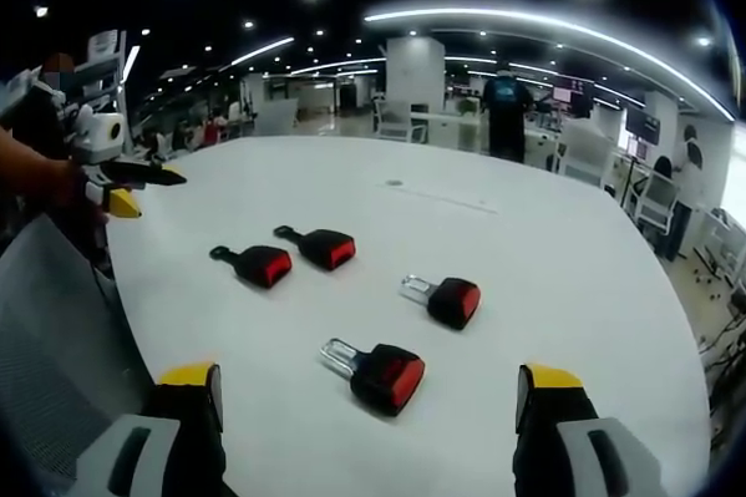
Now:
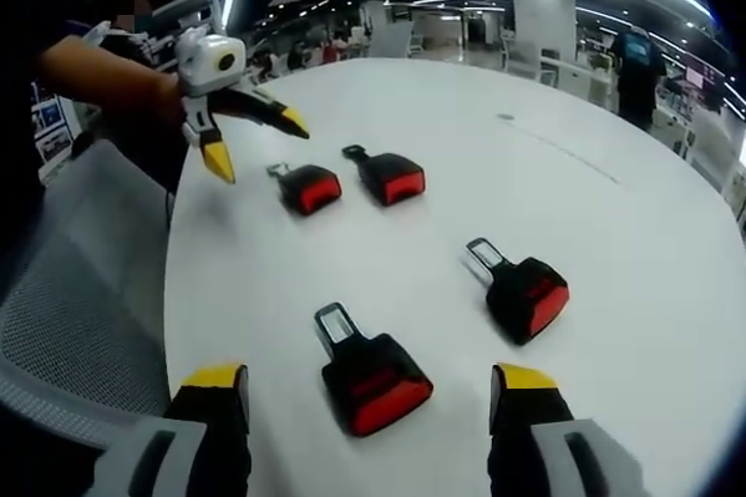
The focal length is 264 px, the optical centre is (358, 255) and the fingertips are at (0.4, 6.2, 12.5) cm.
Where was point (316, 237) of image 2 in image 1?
[286, 301]
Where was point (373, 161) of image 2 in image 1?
[308, 237]
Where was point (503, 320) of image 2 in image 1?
[444, 319]
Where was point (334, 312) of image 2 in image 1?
[335, 344]
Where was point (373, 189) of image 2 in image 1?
[314, 259]
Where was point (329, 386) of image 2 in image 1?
[355, 392]
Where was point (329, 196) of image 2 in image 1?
[284, 269]
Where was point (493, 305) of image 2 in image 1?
[434, 313]
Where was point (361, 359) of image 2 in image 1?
[375, 359]
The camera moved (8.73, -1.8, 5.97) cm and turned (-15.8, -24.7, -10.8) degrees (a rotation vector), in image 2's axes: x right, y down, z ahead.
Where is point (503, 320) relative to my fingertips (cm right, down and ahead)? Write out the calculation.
In image 1: (444, 319)
Lens distortion: too large to triangulate
Estimated depth ≈ 15.2 cm
Right of the camera ≈ 9.6 cm
Down from the camera ≈ 4.3 cm
From the fingertips = (right, down, depth) − fingertips = (9.6, 4.3, 15.2) − (0.4, 6.2, 12.5) = (9.2, -1.9, 2.7) cm
Between the fingers? no
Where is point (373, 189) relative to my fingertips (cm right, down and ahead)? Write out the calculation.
In image 1: (314, 259)
Lens distortion: small
Corrected for the turn = (314, 259) rotated by (15.8, 24.7, 10.8) degrees = (438, 185)
Parallax in x = 438 − 373 = 65 px
Pixels from centre = 438 − 358 = 80 px
Depth = (focal length × move right − pixels from centre × move ahead) / parallax = (264 × 8.73 − 80 × 5.97) / 65 = (2304.72 − 477.6) / 65 = 1827.12 / 65 = 28.1 cm
Right of the camera ≈ 1.6 cm
Down from the camera ≈ -7.2 cm
From the fingertips = (right, down, depth) − fingertips = (1.6, -7.2, 28.1) − (0.4, 6.2, 12.5) = (1.2, -13.4, 15.6) cm
Between the fingers? no
